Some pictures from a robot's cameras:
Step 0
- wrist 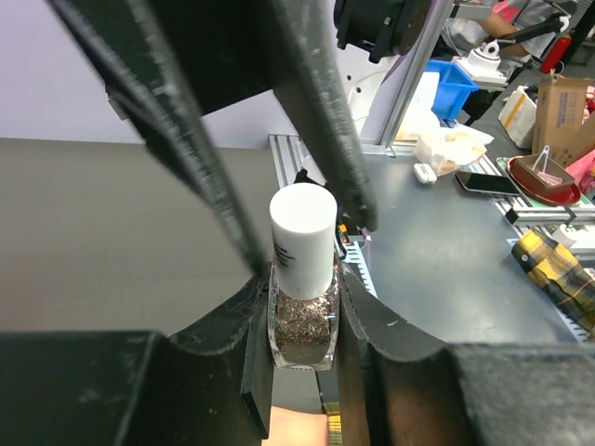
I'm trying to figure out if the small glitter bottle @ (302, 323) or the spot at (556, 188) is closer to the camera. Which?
the small glitter bottle @ (302, 323)
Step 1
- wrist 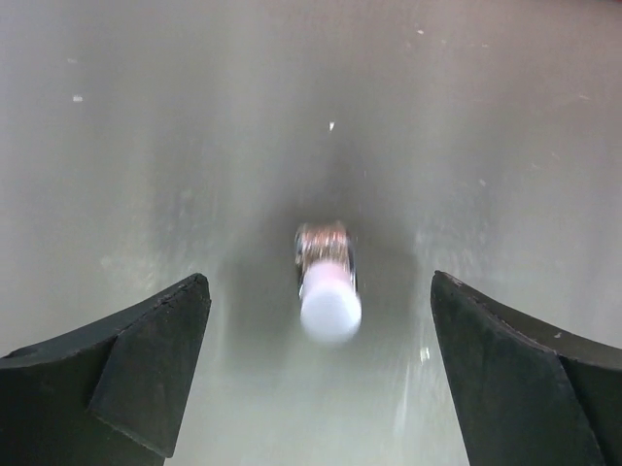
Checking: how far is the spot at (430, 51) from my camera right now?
153 mm
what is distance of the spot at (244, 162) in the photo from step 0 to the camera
787 mm
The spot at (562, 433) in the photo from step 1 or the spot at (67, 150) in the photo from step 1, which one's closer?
the spot at (562, 433) in the photo from step 1
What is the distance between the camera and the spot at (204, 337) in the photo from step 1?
166 mm
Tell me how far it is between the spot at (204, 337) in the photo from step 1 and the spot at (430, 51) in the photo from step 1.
153 mm
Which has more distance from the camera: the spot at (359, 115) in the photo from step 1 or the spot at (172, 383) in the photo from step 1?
the spot at (359, 115) in the photo from step 1
